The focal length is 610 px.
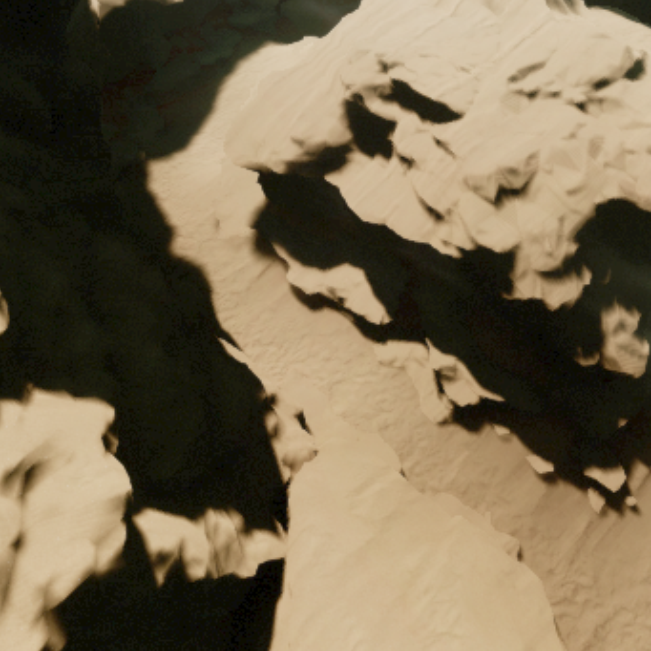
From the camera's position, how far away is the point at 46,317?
1066 centimetres

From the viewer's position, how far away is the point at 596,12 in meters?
24.1

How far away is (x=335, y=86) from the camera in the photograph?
66.4 ft

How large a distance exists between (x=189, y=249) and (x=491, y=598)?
1485 centimetres

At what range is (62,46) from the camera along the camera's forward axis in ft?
54.7

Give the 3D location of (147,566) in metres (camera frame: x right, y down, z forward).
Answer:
(-2.74, 3.64, 9.81)

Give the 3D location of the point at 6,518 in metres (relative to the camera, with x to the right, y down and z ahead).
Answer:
(-4.21, 2.49, 8.30)

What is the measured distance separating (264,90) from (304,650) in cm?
1782

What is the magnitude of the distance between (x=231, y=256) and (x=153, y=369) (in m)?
10.1

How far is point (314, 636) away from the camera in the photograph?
35.6 feet

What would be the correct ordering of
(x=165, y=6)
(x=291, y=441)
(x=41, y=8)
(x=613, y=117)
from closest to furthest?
1. (x=291, y=441)
2. (x=41, y=8)
3. (x=613, y=117)
4. (x=165, y=6)

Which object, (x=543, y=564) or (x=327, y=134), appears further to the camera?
(x=327, y=134)

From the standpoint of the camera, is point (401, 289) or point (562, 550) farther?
point (401, 289)

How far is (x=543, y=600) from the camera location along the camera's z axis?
42.5 ft

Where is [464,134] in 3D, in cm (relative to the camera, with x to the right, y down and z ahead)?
(421, -585, 1806)

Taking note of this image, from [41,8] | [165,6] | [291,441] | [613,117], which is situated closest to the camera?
[291,441]

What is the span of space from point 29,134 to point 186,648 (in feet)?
42.6

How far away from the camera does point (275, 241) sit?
2123 cm

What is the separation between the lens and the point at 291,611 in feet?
37.6

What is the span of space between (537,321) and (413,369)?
392 centimetres

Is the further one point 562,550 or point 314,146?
point 314,146

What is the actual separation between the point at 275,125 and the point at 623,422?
14334 millimetres

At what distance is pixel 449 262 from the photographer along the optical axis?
1956 cm
